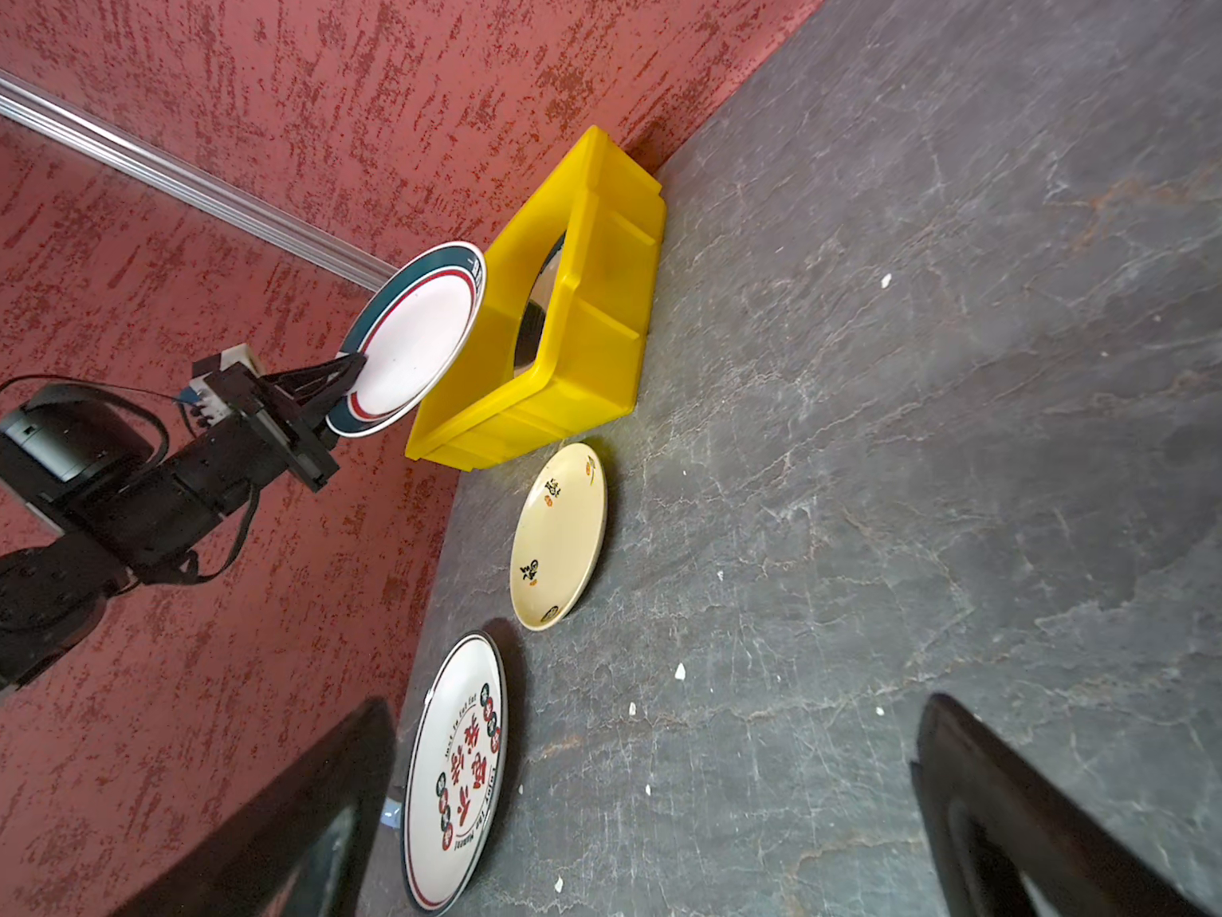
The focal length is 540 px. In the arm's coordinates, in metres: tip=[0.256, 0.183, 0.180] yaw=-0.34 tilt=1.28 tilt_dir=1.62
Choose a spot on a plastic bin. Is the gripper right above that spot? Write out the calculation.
Plastic bin: pixel (595, 356)
Going straight down, the gripper lands at: (1040, 777)
Offset right in the picture: about -0.197 m
Offset up in the picture: about 0.283 m
Picture right, in the arm's axes = (cos(yaw), sin(yaw)) = (cos(-0.34), sin(-0.34)) = (0.943, -0.333)
Picture up, in the arm's axes = (-sin(yaw), cos(yaw)) = (0.333, 0.943)
Move = offset right * picture right + offset up * picture up = -0.197 * (0.943, -0.333) + 0.283 * (0.333, 0.943) = (-0.092, 0.332) m
Target = tip + move = (0.256, 0.183) + (-0.092, 0.332) = (0.164, 0.515) m
Length of the move = sqrt((-0.092)^2 + 0.332^2) = 0.345 m
Lined up (within 0.02 m)? 0.345 >= 0.02, so no
